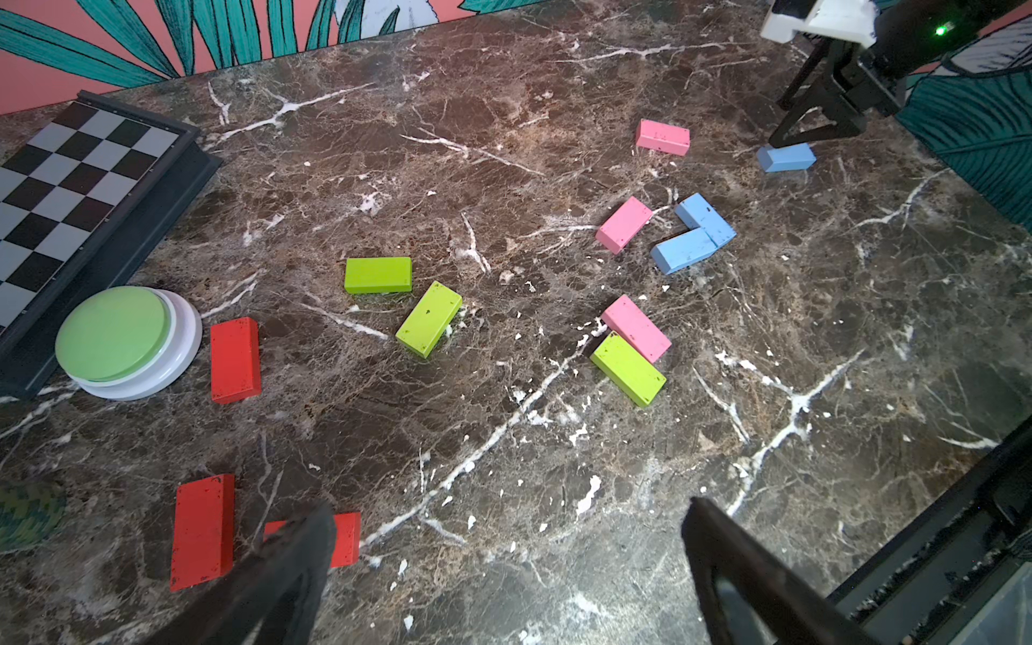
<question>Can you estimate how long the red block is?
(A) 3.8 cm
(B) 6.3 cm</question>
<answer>(B) 6.3 cm</answer>
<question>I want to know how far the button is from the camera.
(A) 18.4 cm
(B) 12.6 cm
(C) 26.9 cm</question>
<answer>(C) 26.9 cm</answer>
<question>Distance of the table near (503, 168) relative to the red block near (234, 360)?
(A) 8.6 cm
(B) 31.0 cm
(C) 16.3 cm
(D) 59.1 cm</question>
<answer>(B) 31.0 cm</answer>
